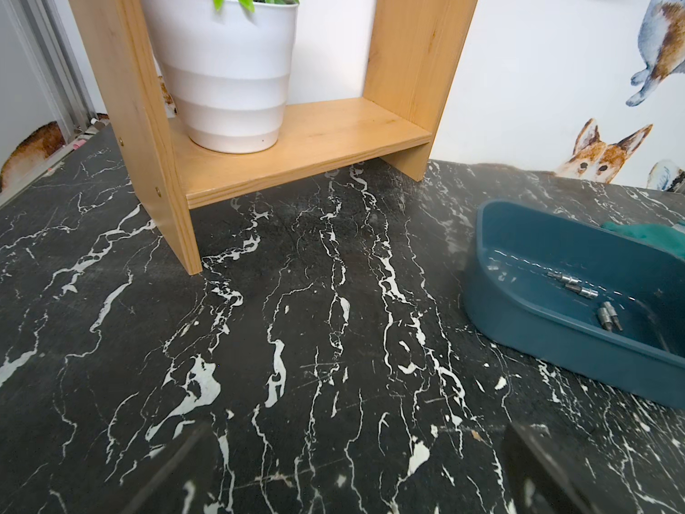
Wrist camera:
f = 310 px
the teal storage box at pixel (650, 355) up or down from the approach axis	down
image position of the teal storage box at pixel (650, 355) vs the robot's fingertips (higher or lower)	higher
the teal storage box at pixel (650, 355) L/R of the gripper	right
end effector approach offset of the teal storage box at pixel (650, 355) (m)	0.110
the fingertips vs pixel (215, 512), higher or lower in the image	higher
